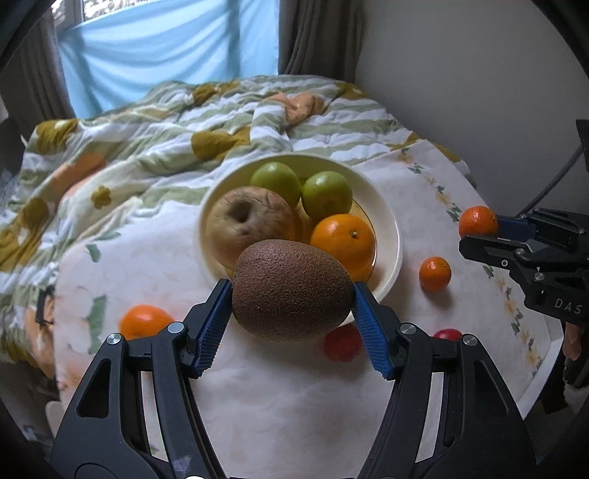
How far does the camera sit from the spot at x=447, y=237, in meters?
0.250 m
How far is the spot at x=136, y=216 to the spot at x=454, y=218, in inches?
25.2 in
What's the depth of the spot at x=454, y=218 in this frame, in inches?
10.7 in
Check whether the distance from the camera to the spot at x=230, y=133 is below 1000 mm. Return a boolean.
True
